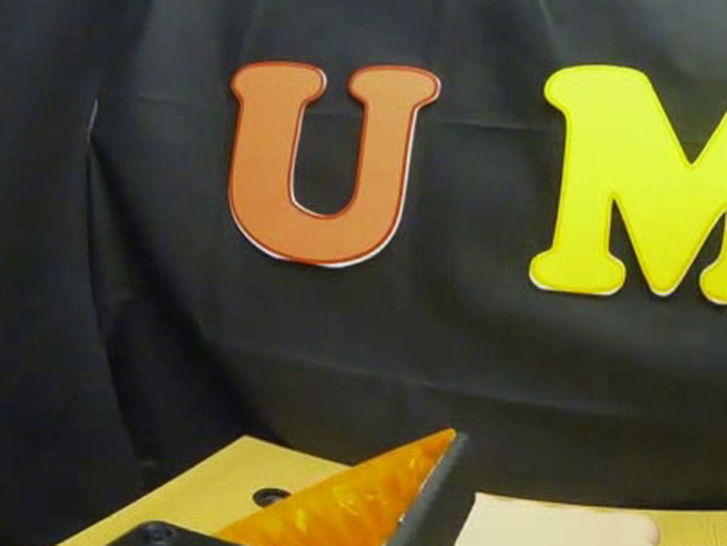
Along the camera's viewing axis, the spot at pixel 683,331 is five hundred forty-five millimetres out.
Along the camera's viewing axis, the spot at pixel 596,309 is five hundred eighty-three millimetres out.
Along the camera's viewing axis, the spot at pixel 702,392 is five hundred forty-nine millimetres out.
